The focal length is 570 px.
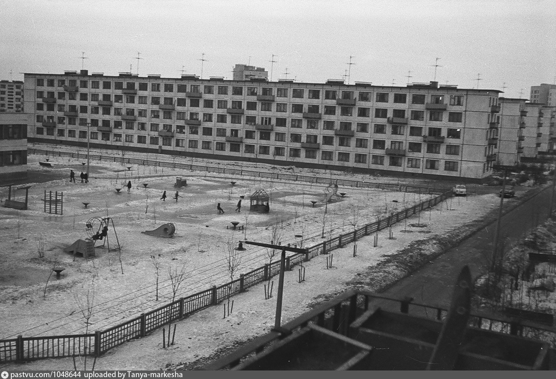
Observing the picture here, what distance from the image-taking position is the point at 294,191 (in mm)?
61812

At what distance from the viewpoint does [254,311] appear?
22.4m

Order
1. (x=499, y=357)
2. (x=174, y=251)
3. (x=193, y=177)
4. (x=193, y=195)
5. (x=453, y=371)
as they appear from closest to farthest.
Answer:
(x=453, y=371) → (x=499, y=357) → (x=174, y=251) → (x=193, y=195) → (x=193, y=177)

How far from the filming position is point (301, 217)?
45.2m

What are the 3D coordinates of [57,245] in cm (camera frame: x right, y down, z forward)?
(-1238, 312, 3183)

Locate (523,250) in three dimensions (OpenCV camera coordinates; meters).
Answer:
(15.14, 3.75, 35.00)

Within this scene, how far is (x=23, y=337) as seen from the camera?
17.5 metres

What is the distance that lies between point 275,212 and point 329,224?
6.00 meters

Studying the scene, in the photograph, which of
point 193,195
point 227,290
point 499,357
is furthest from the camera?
point 193,195

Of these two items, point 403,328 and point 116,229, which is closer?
point 403,328

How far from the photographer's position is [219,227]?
39750mm

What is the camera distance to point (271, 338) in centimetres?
838

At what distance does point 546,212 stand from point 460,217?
1027 centimetres

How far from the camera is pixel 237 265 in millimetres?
27953

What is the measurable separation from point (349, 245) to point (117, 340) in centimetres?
1949

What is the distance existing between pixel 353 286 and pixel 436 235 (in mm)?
15584

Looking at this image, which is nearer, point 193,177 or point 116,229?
point 116,229

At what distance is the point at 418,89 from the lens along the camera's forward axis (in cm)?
7838

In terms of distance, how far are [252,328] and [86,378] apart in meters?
11.1

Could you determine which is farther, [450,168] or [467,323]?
[450,168]

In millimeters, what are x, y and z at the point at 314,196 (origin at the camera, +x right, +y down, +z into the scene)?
(3770, 746, 58688)

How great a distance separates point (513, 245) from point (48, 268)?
92.2ft

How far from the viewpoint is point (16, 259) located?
92.5ft
